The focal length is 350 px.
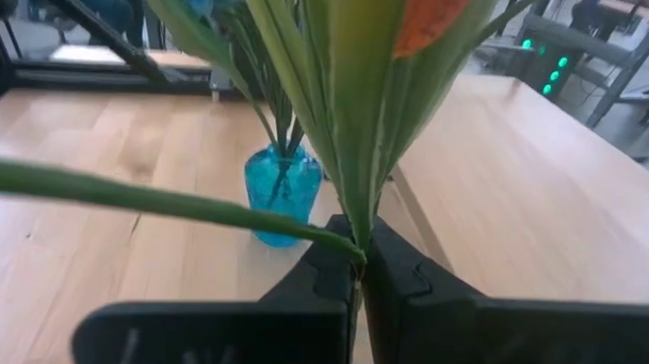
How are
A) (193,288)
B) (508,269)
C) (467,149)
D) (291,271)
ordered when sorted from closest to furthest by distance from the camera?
(291,271), (508,269), (467,149), (193,288)

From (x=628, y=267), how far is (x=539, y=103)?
8.23 inches

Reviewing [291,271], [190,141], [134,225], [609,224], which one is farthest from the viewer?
[190,141]

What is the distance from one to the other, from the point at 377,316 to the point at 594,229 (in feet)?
0.594

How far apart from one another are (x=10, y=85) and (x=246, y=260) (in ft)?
1.530

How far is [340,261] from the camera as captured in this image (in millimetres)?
75

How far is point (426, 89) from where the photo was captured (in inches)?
3.30

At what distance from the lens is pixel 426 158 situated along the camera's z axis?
0.230 meters

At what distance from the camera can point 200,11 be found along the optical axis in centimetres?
16.8

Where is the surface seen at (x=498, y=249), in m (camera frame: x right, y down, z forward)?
(0.085, 0.033, 0.171)

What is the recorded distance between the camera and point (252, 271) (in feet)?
1.024

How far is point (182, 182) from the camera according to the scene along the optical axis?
389 millimetres

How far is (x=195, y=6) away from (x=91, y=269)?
0.244 m

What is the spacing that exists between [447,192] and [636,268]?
0.313 feet

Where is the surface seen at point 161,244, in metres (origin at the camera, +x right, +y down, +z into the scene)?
(-0.153, 0.058, 0.321)

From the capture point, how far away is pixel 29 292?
0.267 meters

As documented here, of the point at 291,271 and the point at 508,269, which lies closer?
the point at 291,271

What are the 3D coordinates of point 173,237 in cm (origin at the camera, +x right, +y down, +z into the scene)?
(-14.5, 5.4, 32.8)

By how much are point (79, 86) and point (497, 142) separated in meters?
0.567

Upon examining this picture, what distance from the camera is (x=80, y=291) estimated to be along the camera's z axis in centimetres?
27.4

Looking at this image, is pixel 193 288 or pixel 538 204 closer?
pixel 538 204

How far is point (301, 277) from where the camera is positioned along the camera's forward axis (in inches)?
2.64

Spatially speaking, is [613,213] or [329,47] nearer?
[329,47]
